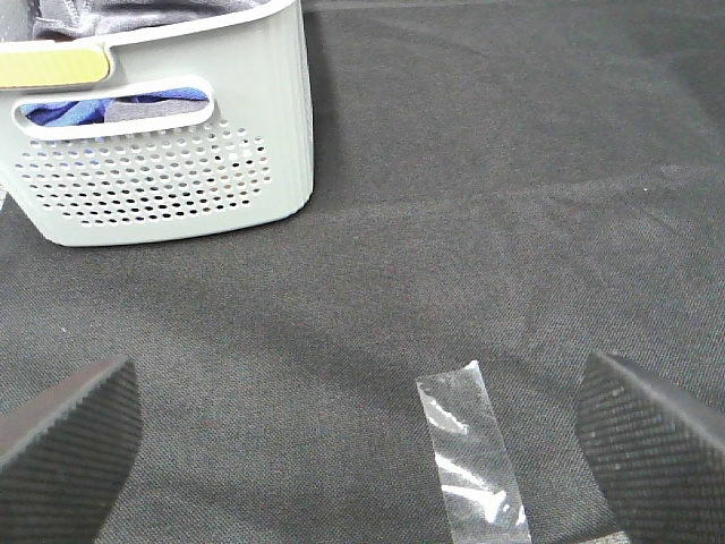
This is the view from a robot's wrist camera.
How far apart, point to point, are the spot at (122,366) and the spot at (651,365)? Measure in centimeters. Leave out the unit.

37.2

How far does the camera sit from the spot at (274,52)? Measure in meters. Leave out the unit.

0.352

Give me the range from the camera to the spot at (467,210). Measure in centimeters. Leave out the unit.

48.1

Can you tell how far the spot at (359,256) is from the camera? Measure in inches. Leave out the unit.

17.8

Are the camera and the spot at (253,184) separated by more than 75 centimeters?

No

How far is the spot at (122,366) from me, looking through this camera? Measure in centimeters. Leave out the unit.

11.1

